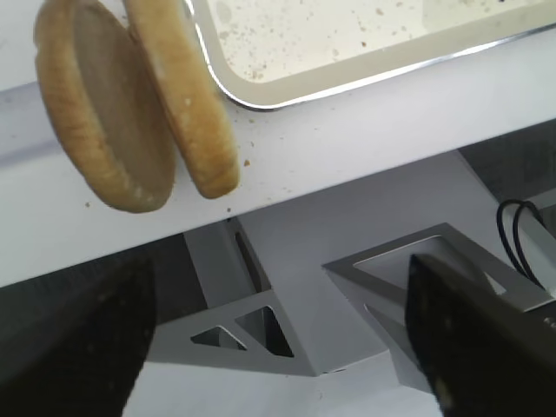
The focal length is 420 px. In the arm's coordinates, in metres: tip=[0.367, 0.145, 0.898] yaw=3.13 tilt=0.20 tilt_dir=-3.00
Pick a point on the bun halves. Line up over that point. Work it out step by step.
Bun halves: at (135, 96)
Where the gripper would land: (233, 162)
Error right in the picture ≈ -0.044 m
Error up in the picture ≈ 0.044 m
Picture right, in the arm's axes = (cos(yaw), sin(yaw)) = (cos(3.13), sin(3.13)) = (-1.000, 0.012)
Picture up, in the arm's axes = (-sin(yaw), cos(yaw)) = (-0.012, -1.000)
Move = error right × picture right + error up × picture up = -0.044 × (-1.000, 0.012) + 0.044 × (-0.012, -1.000) = (0.043, -0.045) m
Target = tip + move = (0.367, 0.145) + (0.043, -0.045) = (0.410, 0.100) m
Length of the move = √(0.043² + (-0.045)²) = 0.062 m
Lined up before moving (within 0.02 m)? 0.062 ≥ 0.02, so no
